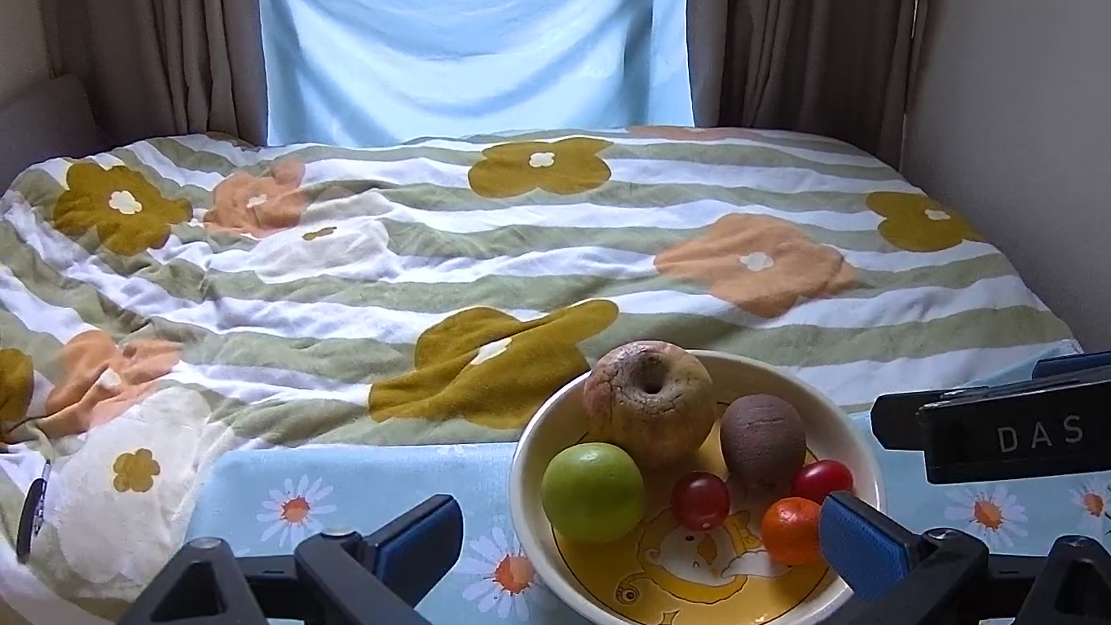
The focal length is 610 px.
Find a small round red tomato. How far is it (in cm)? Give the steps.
Position in the image: (701, 503)
Edges: (670, 501), (729, 501)
Size in the image = 729 - 670 = 59 px
Real size: about 3.1 cm
Distance from the camera = focal length * real size / size in the image = 610 * 3.1 / 59 = 32.1 cm
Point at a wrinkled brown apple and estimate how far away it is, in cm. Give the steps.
Position in the image: (647, 396)
Edges: (593, 368), (708, 433)
Size in the image = sqrt((708 - 593)^2 + (433 - 368)^2) = 132 px
Real size: about 7.1 cm
Distance from the camera = focal length * real size / size in the image = 610 * 7.1 / 132 = 32.8 cm
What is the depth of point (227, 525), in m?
0.300
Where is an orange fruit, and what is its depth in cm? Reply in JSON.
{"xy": [787, 529], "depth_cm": 28.7}
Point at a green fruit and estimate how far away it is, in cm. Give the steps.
Position in the image: (592, 488)
Edges: (541, 492), (645, 492)
Size in the image = 645 - 541 = 104 px
Real size: about 5.1 cm
Distance from the camera = focal length * real size / size in the image = 610 * 5.1 / 104 = 29.9 cm
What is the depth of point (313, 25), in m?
1.199
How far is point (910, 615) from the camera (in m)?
0.073
